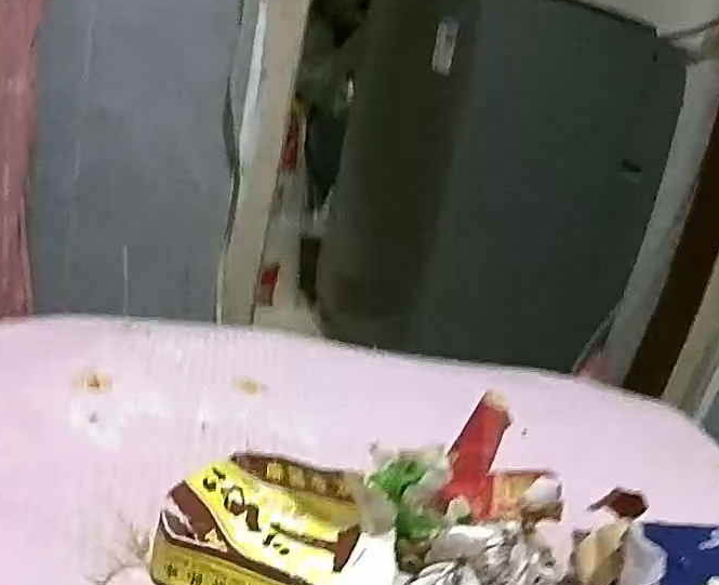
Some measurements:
The depth of the surface at <630, 14> is 139 centimetres.
The z-distance from the camera to the surface at <563, 173> is 117 centimetres.
The surface at <658, 94> has a depth from the camera of 118 centimetres.
The Euclidean distance from the surface at <570, 257> to the surface at <215, 560> measures 118 centimetres.
The front-to-back separation from the surface at <12, 371> back to the surface at <570, 257> is 100 centimetres.
